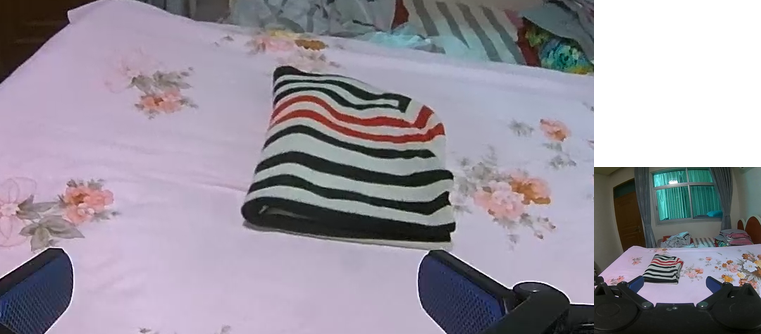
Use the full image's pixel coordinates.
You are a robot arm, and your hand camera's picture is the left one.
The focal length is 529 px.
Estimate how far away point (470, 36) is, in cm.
176.6
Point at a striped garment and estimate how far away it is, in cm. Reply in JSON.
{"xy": [354, 166], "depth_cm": 55.8}
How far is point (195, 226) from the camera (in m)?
0.53
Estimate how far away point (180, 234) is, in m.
0.52
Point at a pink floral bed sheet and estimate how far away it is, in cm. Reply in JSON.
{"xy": [121, 218], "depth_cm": 53.2}
